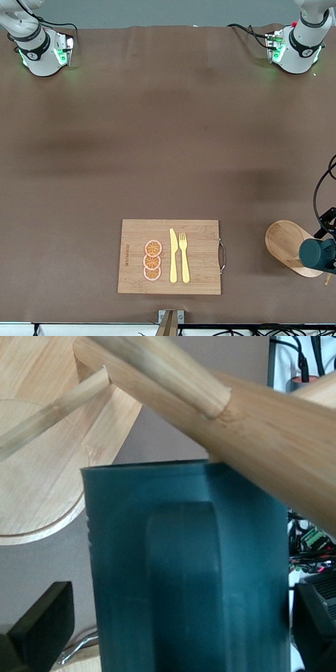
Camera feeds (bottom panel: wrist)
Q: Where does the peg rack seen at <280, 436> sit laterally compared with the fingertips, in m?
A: Right by 0.026 m.
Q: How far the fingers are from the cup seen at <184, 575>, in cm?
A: About 6.9 cm.
